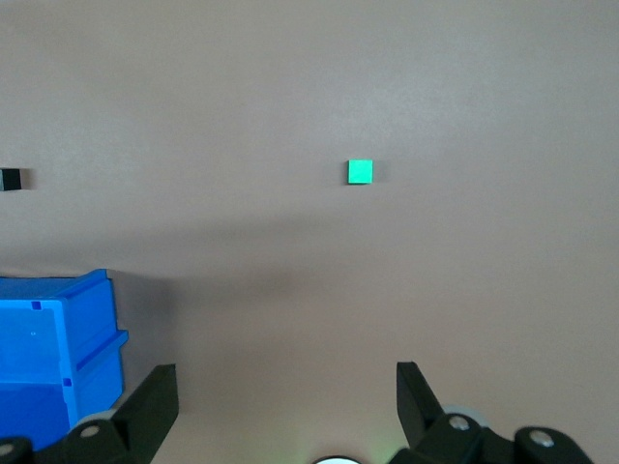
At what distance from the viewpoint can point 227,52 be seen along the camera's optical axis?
56.7 centimetres

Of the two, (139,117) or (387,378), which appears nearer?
(139,117)

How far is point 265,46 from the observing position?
56.2 centimetres

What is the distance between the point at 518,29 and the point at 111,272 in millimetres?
757

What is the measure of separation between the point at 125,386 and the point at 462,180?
0.709 m

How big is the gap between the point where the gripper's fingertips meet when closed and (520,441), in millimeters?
94

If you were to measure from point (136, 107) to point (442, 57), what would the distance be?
0.479 meters

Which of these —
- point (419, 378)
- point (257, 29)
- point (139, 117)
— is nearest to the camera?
point (419, 378)

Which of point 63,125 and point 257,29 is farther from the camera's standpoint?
point 63,125

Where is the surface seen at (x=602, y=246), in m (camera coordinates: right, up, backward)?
(0.462, -0.021, -0.590)

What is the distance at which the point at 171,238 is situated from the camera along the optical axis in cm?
63.7

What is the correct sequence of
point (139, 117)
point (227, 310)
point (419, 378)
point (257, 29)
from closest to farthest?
point (419, 378) < point (257, 29) < point (139, 117) < point (227, 310)

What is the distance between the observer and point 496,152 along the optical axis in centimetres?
57.2

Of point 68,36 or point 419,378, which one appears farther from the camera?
point 68,36

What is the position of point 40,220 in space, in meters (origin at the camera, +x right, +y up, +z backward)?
(-0.474, 0.022, -0.647)

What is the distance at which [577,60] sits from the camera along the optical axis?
538 millimetres

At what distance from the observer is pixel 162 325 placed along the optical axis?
2.206 feet

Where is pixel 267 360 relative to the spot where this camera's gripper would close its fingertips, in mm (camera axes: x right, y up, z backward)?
(-69, -168, -508)

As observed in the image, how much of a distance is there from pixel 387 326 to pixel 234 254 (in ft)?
0.947

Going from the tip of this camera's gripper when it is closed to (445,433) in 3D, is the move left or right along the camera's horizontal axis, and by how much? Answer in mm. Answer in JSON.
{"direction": "right", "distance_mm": 47}

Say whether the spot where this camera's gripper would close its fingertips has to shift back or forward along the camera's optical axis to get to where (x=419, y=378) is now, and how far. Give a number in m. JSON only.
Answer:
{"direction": "back", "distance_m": 0.031}

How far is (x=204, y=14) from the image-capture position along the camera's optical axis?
55.8 cm

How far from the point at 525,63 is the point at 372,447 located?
0.696 metres

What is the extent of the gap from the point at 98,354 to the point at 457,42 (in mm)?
736

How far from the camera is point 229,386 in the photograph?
0.689m

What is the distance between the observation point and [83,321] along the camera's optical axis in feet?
1.883

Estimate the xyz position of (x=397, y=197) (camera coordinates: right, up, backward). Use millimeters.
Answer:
(137, 57, -597)
